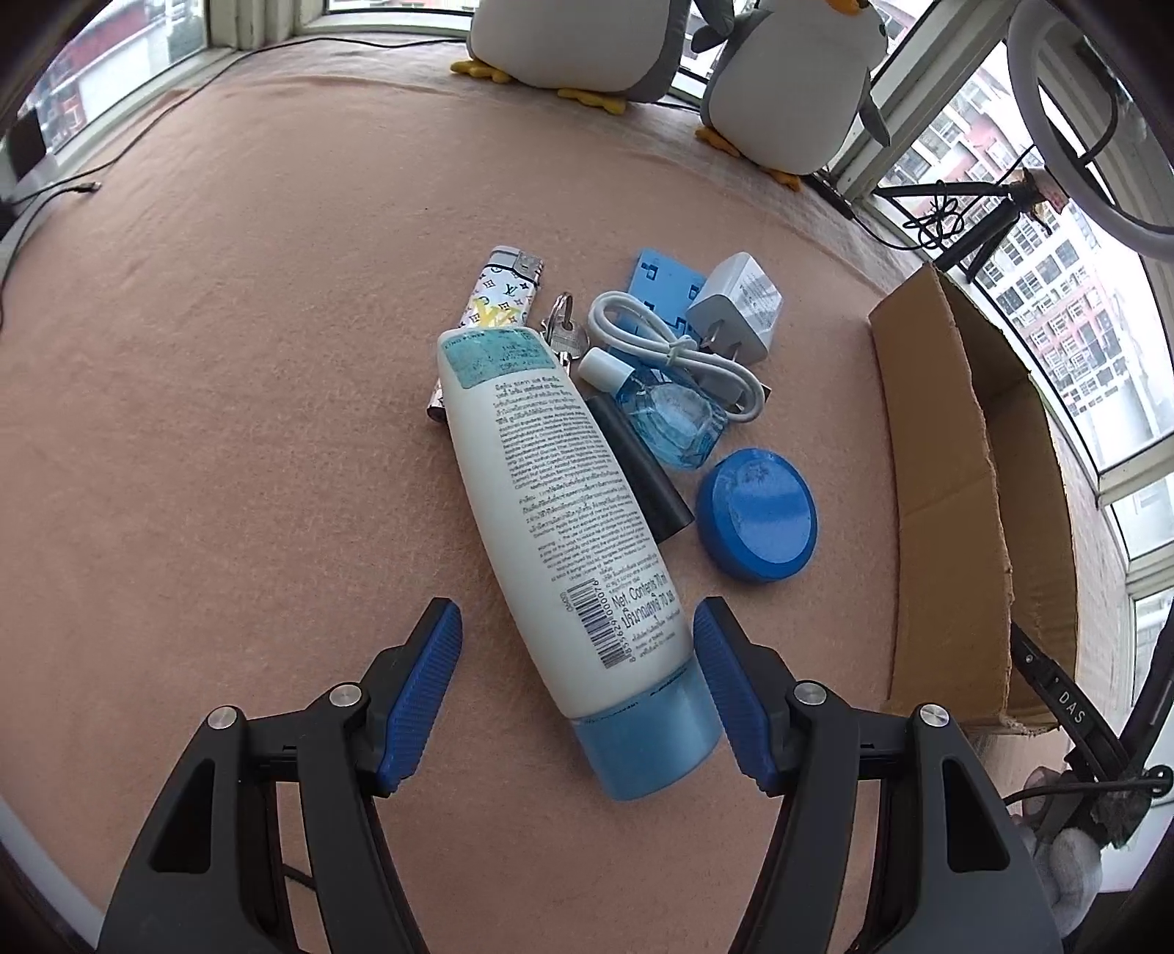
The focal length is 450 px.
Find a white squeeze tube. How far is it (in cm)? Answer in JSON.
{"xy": [601, 617], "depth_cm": 10.2}
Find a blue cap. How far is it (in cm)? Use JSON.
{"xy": [650, 740], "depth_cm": 9.8}
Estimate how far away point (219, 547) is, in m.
0.106
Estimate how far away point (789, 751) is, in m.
0.063
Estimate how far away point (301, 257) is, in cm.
14.6
